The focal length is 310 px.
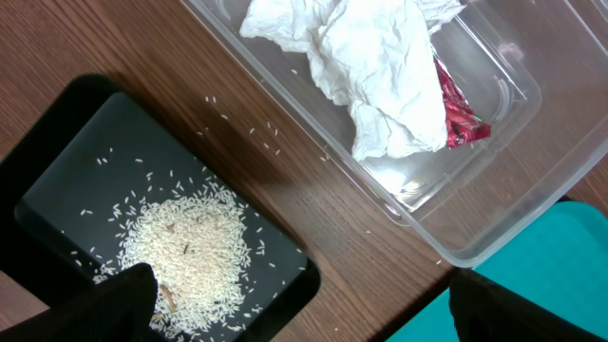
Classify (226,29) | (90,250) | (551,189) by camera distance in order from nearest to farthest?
(551,189) → (226,29) → (90,250)

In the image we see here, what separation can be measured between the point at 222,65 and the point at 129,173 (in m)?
0.135

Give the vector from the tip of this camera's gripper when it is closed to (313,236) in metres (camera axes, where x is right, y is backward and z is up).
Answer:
(0.010, -0.216, -0.031)

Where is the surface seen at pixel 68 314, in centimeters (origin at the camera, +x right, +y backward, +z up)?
(-4.8, -6.2, -2.9)

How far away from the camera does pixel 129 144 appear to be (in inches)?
11.33

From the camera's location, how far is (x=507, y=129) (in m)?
0.304

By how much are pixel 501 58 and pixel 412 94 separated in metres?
0.123

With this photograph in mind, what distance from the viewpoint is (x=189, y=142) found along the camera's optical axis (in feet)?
0.964

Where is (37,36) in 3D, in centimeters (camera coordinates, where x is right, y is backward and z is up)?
(-24.2, -27.7, 12.3)

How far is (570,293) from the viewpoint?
33.0 cm

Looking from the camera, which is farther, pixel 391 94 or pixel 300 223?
pixel 300 223

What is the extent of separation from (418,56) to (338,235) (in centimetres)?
17.9

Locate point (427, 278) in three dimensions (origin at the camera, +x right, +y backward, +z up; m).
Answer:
(0.128, -0.323, -0.112)

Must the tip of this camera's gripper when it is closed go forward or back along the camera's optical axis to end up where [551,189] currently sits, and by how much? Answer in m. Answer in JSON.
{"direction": "forward", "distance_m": 0.113}

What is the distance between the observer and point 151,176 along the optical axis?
0.959 feet

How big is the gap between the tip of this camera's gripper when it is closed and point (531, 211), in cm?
19.1

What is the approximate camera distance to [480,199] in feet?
1.030

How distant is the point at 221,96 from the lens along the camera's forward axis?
0.952ft

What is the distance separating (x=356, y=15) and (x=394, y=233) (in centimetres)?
20.5

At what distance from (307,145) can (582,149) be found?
280 millimetres

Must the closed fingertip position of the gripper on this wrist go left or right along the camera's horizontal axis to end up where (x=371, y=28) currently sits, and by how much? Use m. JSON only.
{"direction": "right", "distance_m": 0.051}

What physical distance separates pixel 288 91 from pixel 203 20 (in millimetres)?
100

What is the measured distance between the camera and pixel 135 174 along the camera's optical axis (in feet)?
0.957

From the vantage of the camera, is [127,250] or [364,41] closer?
[364,41]

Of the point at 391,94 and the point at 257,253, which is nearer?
the point at 391,94

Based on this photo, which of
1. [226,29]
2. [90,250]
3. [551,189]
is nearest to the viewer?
[551,189]

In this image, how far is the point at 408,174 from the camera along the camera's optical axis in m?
0.304
